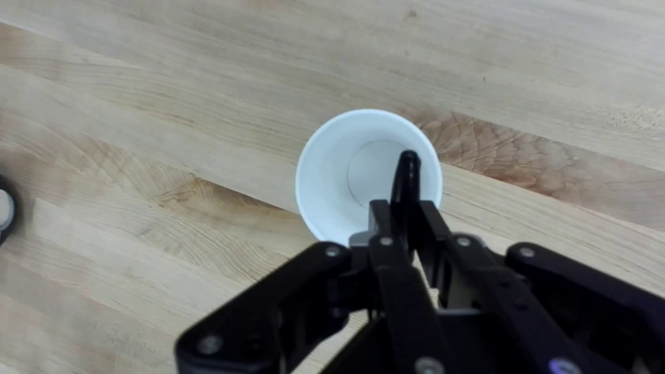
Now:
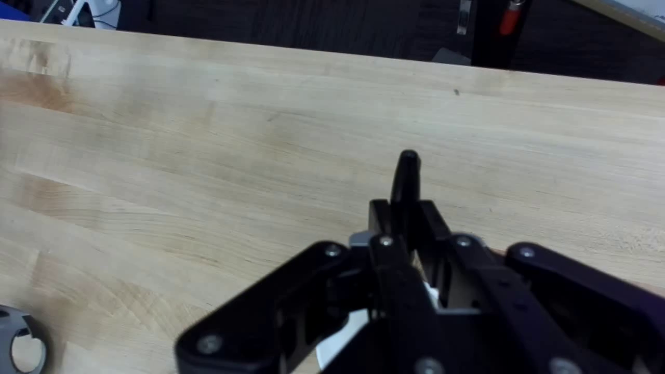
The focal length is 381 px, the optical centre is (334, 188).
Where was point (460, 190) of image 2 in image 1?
[455, 57]
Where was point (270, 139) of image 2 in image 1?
out of view
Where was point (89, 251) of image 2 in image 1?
[52, 105]
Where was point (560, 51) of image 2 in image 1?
out of view
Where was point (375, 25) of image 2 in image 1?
out of view
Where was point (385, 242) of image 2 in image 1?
on the gripper
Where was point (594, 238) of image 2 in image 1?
[582, 113]
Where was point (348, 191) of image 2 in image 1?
[337, 52]
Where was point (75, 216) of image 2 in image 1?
[34, 66]
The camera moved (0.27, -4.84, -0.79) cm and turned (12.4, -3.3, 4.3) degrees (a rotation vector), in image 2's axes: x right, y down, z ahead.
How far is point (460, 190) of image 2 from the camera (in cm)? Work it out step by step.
Same point in image 1: (455, 57)
Lens distortion: small
With the camera's turn undone = (455, 57) rotated by (-12.4, 3.3, -4.3) degrees = (466, 133)
Shift in y = 133 - 190 = -57 px
Pixels from centre = 133 - 188 = -55 px
Depth = (focal length * move down - pixels from centre * move ahead) / shift = (381 * (-4.84) - (-55) * (-0.79)) / (-57) = (-1844.04 - 43.45) / (-57) = -1887.49 / (-57) = 33.1 cm
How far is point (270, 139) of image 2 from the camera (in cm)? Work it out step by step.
Same point in image 1: out of view, so can't triangulate
Estimated depth: about 38.4 cm
